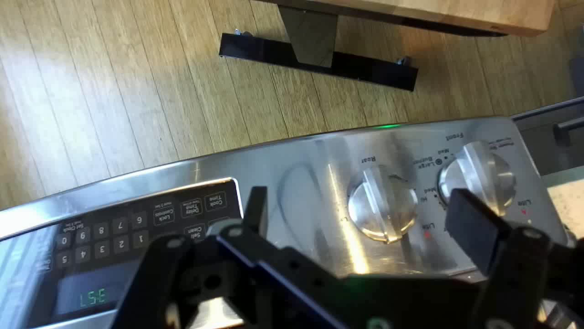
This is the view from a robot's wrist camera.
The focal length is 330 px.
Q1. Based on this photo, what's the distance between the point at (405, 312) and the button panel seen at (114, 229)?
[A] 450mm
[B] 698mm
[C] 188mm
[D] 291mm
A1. D

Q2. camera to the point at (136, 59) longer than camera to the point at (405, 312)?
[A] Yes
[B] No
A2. A

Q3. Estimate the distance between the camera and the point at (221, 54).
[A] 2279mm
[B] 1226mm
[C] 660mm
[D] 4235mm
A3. B

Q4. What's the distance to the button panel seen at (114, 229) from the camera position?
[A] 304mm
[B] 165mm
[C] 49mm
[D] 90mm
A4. A

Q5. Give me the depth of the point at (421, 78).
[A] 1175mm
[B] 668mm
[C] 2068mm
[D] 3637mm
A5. A

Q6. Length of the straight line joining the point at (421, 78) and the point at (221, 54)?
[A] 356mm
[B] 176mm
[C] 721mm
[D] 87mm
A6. C

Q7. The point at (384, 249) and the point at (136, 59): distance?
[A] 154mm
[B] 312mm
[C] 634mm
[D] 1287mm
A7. D

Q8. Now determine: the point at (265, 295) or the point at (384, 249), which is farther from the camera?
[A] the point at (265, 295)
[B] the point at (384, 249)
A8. B

